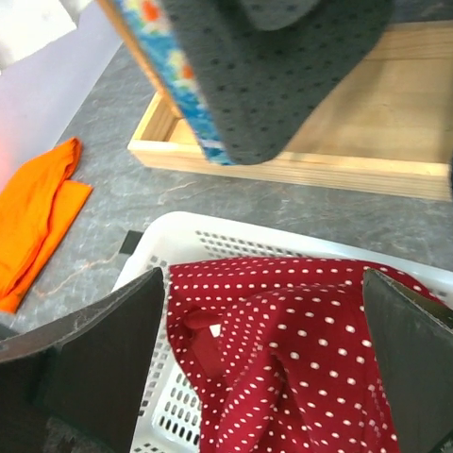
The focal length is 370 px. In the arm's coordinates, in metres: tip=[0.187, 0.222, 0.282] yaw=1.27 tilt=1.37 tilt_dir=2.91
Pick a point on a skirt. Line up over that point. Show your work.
Skirt: pixel (306, 359)
Going straight down, the gripper lands at: (319, 335)
Gap right in the image ≈ -0.010 m
Gap up in the image ≈ -0.014 m
Image right, in the arm's axes = (cos(yaw), sin(yaw)) = (cos(1.27), sin(1.27)) = (0.296, 0.955)
Image up, in the arm's axes = (-sin(yaw), cos(yaw)) = (-0.955, 0.296)
Move = gap right × image right + gap up × image up = -0.010 × (0.296, 0.955) + (-0.014) × (-0.955, 0.296) = (0.010, -0.014) m
Target = tip + move = (0.187, 0.222) + (0.010, -0.014) = (0.197, 0.208) m
Distance to move = √(0.010² + (-0.014)²) = 0.017 m
Lined up before moving (within 0.02 m)? 0.017 < 0.02, so yes
